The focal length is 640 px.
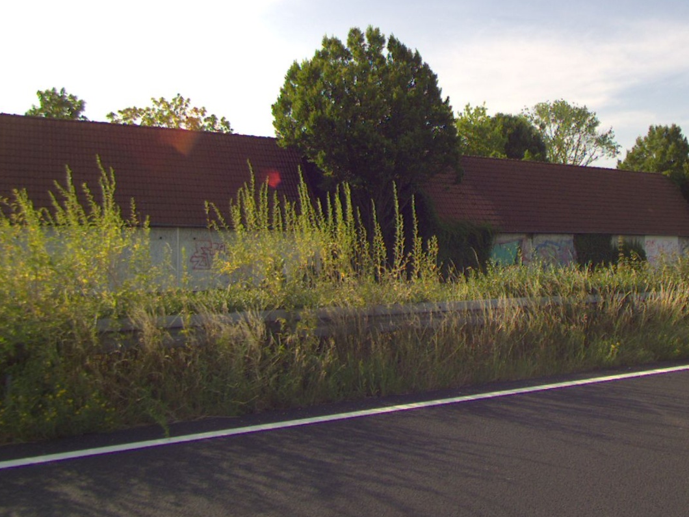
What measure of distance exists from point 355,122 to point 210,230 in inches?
273

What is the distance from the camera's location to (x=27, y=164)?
23.5 metres

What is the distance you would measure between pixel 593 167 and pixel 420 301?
115ft

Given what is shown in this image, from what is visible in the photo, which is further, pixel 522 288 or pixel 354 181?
pixel 354 181

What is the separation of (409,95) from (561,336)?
19.5 metres

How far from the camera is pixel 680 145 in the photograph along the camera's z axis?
43539 mm

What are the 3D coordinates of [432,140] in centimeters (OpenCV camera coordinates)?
(364, -466, 2591)

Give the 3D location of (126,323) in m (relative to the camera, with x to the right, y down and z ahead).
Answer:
(-1.96, 0.56, 5.88)

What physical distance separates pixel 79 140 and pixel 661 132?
3829 centimetres

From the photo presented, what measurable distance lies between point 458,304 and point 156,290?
11.7 feet

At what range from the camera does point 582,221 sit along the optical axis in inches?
1362

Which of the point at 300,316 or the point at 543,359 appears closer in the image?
the point at 300,316

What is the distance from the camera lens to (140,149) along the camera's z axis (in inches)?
1020

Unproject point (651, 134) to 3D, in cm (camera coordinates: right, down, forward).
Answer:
(2177, -840, 4413)

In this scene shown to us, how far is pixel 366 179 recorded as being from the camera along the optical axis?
2651cm

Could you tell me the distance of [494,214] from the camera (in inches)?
1263

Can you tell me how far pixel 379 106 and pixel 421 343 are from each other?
18684mm

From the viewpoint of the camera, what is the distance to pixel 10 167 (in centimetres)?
2315

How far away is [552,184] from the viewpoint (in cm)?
3594

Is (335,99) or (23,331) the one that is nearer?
(23,331)

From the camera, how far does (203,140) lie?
90.2ft

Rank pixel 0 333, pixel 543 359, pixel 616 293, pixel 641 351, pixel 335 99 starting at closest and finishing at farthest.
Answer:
pixel 0 333
pixel 543 359
pixel 641 351
pixel 616 293
pixel 335 99

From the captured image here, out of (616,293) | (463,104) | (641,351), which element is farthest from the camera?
(463,104)
